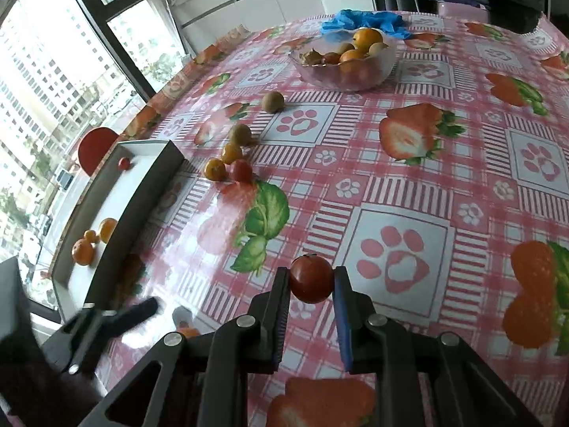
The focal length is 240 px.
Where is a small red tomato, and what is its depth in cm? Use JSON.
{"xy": [310, 271], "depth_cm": 11.5}
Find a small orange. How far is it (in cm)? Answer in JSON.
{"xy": [216, 169], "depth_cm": 22.3}
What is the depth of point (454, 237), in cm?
14.2
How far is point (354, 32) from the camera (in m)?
0.256
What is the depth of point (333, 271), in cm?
12.0
